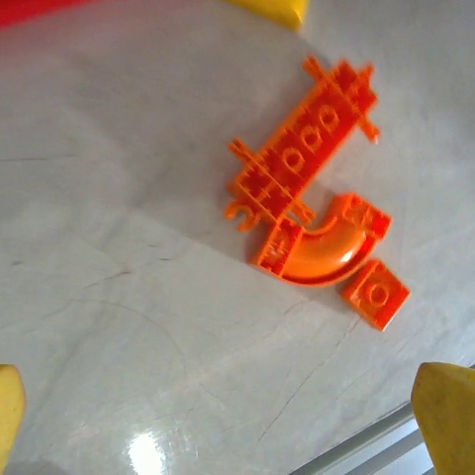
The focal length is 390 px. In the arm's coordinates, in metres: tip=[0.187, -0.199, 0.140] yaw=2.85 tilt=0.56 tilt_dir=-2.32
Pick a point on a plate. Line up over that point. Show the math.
Plate: pixel (303, 149)
Where the gripper would land: (154, 312)
Gap right in the image: about 0.077 m
Gap up in the image: about 0.088 m
Image right, in the arm's axes = (cos(yaw), sin(yaw)) = (cos(2.85), sin(2.85)) = (-0.958, 0.287)
Image up, in the arm's axes = (-sin(yaw), cos(yaw)) = (-0.287, -0.958)
Move = gap right * image right + gap up * image up = 0.077 * (-0.958, 0.287) + 0.088 * (-0.287, -0.958) = (-0.099, -0.062) m
Goal = tip + move = (0.187, -0.199) + (-0.099, -0.062) = (0.088, -0.261) m
Length of the move = sqrt((-0.099)^2 + (-0.062)^2) = 0.117 m
Already lined up (within 0.02 m)? 0.117 >= 0.02, so no
